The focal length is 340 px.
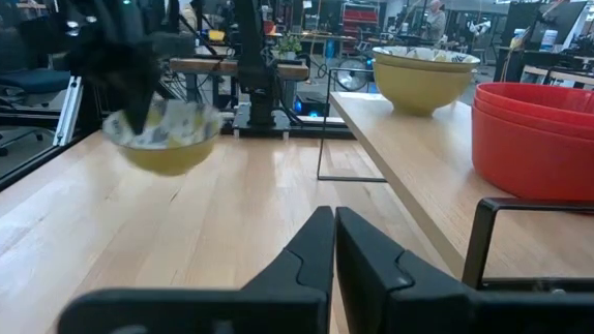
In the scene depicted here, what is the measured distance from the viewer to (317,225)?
0.291ft

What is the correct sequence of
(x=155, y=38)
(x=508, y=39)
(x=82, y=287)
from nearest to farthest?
(x=82, y=287) < (x=155, y=38) < (x=508, y=39)

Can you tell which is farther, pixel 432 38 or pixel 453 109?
pixel 432 38

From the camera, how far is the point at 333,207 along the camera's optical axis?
0.485 metres

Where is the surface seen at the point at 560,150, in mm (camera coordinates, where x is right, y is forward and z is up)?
(149, 185, 9)

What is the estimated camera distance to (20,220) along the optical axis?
15.61 inches

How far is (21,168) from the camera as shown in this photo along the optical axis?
0.508 m

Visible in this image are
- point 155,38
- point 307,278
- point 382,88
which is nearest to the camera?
point 307,278

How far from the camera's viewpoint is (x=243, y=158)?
2.071ft

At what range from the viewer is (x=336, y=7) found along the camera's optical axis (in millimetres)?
2959

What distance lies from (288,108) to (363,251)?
732 mm

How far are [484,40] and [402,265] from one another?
12.586ft

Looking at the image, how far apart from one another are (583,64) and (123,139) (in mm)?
2979

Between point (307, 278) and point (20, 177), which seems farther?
point (20, 177)

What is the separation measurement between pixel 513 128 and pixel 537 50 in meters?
3.315

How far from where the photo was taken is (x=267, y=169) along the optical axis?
23.61 inches

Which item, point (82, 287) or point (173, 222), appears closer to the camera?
point (82, 287)

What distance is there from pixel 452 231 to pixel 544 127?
83 mm

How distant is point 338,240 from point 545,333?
2.47 inches

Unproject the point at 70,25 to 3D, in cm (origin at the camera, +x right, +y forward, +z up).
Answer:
(-20.7, 31.0, 13.0)

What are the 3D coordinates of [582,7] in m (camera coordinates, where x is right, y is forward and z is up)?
(2.227, 2.594, 1.244)

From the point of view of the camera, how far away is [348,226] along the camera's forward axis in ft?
0.290

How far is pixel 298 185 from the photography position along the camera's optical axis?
547 mm
